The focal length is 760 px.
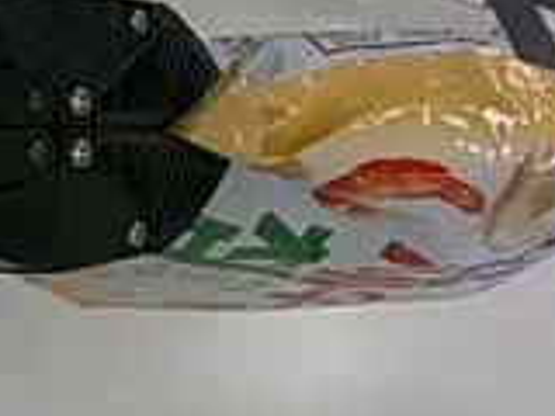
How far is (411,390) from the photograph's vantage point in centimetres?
47.3

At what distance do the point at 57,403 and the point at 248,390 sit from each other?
0.093 meters

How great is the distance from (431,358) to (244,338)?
130 mm

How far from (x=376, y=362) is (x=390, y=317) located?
0.118ft

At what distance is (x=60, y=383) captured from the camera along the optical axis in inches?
15.26

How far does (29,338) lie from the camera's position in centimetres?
39.3

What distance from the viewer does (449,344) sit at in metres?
0.508

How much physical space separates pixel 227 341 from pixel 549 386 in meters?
0.244

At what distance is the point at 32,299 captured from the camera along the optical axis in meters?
0.404

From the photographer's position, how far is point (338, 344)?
469mm

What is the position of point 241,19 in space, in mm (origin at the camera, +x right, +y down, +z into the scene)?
(-27, -149, 606)

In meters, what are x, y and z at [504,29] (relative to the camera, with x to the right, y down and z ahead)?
(0.804, -0.637, 2.571)

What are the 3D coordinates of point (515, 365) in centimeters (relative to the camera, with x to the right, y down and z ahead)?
(16.7, 11.3, 52.5)

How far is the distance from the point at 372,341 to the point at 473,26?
0.412 m

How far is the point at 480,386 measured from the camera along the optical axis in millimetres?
500

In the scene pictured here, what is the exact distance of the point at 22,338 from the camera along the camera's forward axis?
39.2cm

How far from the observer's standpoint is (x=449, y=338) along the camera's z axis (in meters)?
0.512

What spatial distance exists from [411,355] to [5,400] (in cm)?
23.0
